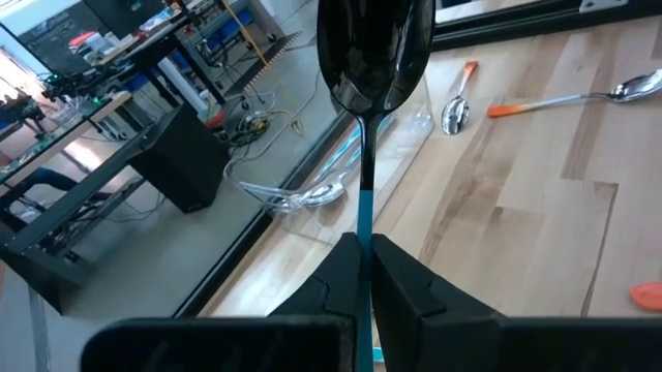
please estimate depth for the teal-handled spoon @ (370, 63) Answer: Somewhere near 9.4 centimetres.
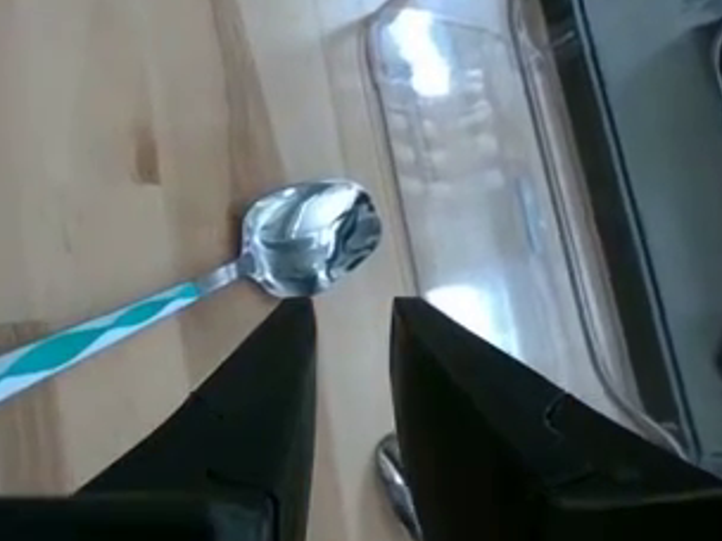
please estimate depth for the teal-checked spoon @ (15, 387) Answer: Somewhere near 21.0 centimetres.
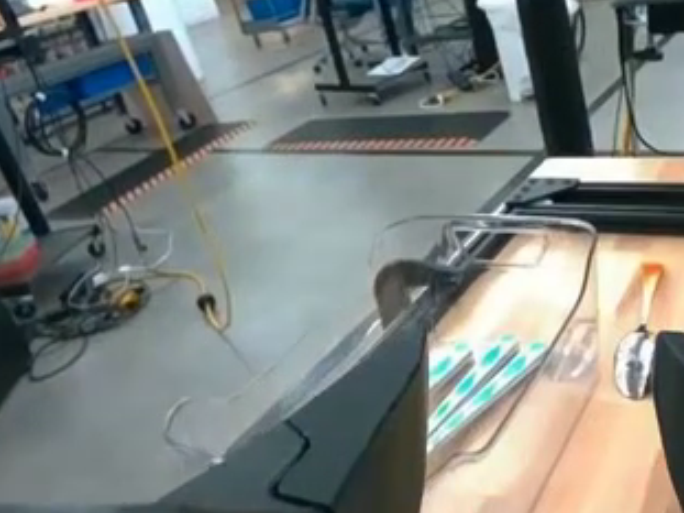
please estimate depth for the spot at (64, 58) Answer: Somewhere near 388.7 centimetres.
